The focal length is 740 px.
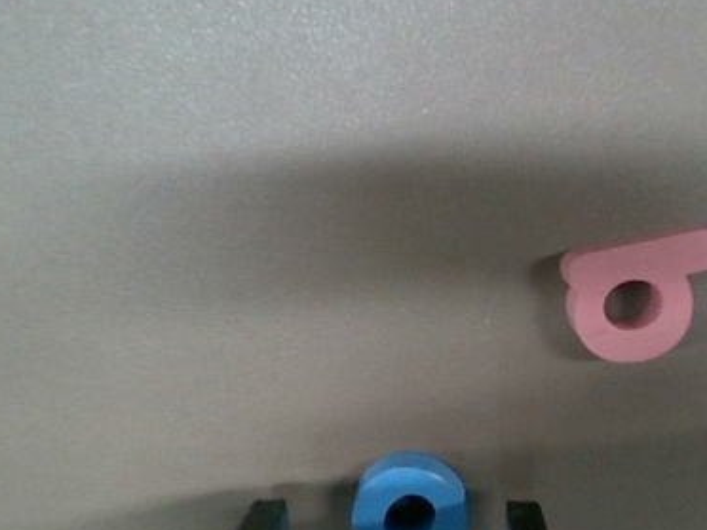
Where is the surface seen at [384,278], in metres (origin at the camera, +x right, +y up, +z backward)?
(0.007, -0.003, -0.154)

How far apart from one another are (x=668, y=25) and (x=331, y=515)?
126 mm

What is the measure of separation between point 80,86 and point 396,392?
0.291 ft

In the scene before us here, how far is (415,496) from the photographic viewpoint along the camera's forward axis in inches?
6.46

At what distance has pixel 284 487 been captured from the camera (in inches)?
6.54

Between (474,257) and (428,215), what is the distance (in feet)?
0.042

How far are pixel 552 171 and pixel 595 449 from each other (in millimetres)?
63

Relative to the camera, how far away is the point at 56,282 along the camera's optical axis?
0.159 meters

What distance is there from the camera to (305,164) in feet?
0.493

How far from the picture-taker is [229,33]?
14.6cm

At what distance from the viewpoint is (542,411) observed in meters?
0.158

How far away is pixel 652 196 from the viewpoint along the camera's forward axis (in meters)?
0.146

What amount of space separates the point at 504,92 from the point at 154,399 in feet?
0.322

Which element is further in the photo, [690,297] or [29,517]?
[29,517]

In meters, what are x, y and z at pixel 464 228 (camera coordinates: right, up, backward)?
(0.023, 0.007, -0.151)

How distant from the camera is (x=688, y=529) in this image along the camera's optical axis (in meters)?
0.162

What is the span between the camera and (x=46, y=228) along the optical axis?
0.516 ft

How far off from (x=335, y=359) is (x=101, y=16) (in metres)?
0.082

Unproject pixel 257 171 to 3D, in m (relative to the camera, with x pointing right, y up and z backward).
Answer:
(-0.019, 0.019, -0.151)

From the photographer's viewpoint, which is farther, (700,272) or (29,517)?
(29,517)
